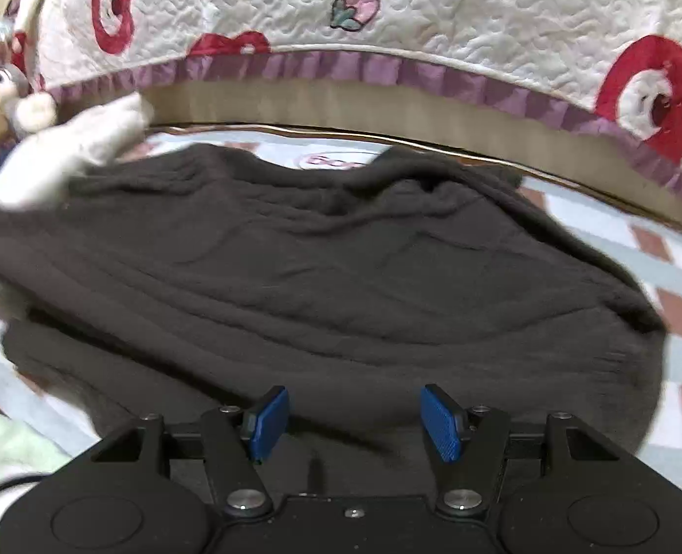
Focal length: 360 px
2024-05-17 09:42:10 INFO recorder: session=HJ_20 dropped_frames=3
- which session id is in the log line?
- HJ_20
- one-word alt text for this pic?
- Fabric
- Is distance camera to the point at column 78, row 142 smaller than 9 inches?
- nope
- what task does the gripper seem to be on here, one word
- Folding
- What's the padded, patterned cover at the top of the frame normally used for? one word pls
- Bedding
